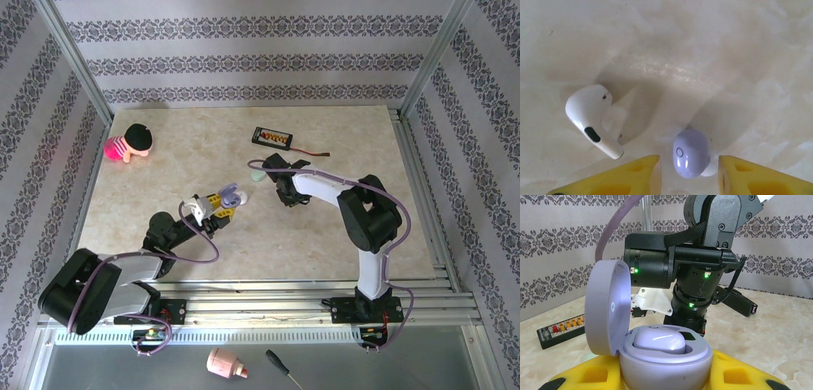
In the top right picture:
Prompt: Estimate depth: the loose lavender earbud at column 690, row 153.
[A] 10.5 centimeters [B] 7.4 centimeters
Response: [A]

